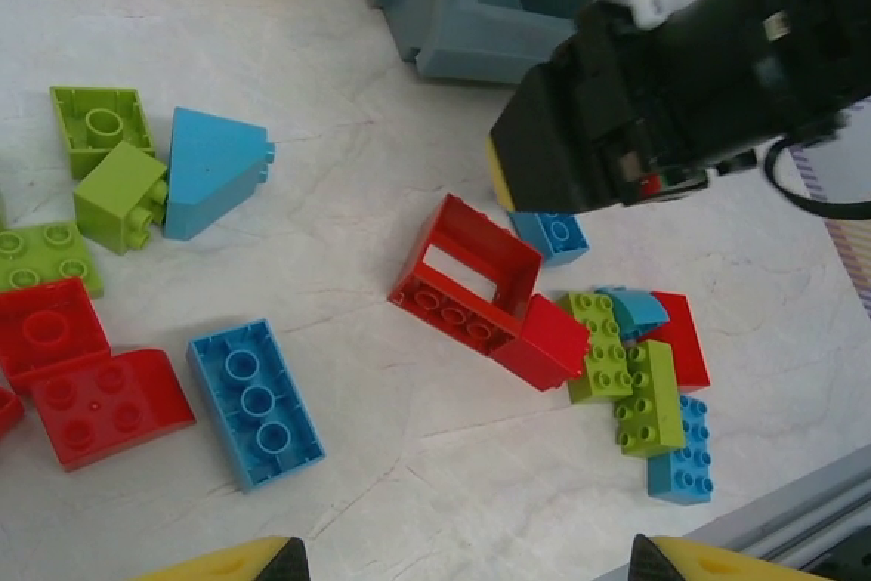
Input: In a selfie-style mirrored version of this photo, is the lime green lego at (x=123, y=195) on the right side?
1: yes
2: no
Output: 1
Input: On the horizontal interval spanning the centers of the lime green lego at (x=123, y=195) and the lime green brick at (x=648, y=417), which end, left or right, is the lime green lego at (x=123, y=195) at?
1: right
2: left
Output: 2
Input: In the camera image, which way does the gripper travel when it goes straight from the lime green brick at (x=648, y=417) over to the blue brick at (x=263, y=425): left or right?
1: right
2: left
Output: 2
Input: If a radar at the camera scanned the scene, which of the lime green brick at (x=648, y=417) or the lime green lego at (x=123, y=195) would give the longer echo delay?
1: the lime green lego
2: the lime green brick
Output: 2
Input: To push the blue brick at (x=263, y=425) off the farther of the photo's left and right edges, which side of it do I poke, left or right?
1: left
2: right
Output: 1
